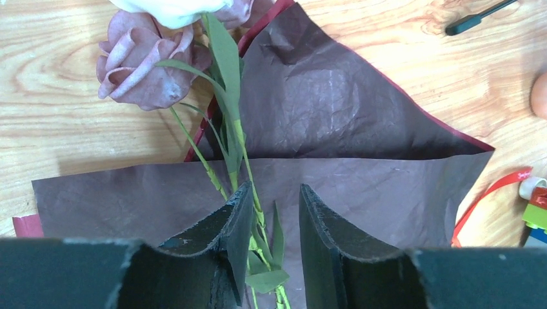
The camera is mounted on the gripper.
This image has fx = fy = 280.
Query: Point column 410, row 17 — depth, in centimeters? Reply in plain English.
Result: About 21.4 centimetres from the camera.
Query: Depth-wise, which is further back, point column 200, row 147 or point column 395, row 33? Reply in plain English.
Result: I'd go with point column 395, row 33.
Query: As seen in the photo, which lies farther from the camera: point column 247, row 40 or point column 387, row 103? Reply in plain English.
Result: The farther one is point column 387, row 103.
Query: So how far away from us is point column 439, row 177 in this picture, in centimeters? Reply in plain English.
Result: Depth: 19.2 centimetres.
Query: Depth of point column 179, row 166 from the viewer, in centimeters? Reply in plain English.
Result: That's 15.2 centimetres.
